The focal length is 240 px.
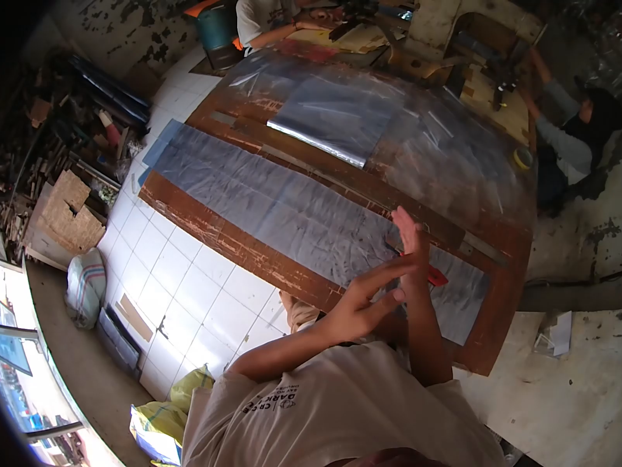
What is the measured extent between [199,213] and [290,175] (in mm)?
294

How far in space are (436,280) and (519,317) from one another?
61.0cm

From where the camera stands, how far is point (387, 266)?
30.1cm

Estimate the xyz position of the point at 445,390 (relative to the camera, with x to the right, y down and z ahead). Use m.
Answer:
(0.227, 0.276, 0.306)

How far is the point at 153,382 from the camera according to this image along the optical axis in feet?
5.424

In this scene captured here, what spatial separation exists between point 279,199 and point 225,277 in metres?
1.271

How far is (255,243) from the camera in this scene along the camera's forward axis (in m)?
0.611

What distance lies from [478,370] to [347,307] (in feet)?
1.690

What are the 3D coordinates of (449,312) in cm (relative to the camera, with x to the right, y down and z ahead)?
(33.8, 19.6, 50.0)

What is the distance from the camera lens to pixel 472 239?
1.764 ft

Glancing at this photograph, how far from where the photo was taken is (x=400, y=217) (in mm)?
435

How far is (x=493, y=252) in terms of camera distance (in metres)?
0.530

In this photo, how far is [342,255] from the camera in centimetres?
57.0

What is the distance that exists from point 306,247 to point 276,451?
18.01 inches

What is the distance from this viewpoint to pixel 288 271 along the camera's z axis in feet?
1.911

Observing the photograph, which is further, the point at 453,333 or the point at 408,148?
the point at 408,148

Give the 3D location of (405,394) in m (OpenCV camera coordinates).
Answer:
(0.111, 0.201, 0.233)

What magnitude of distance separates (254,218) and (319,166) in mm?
222

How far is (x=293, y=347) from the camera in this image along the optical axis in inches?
13.20
